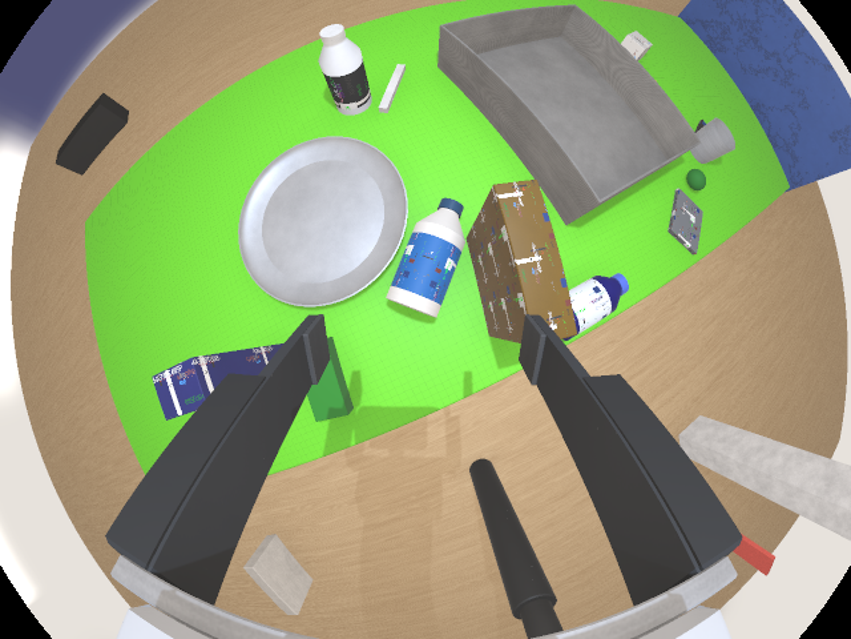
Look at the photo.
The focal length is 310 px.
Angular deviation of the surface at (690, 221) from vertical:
90 deg
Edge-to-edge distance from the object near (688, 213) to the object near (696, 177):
2.7 cm
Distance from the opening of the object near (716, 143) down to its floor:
8.6 cm
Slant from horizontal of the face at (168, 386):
0 deg
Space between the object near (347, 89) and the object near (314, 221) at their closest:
5.6 cm
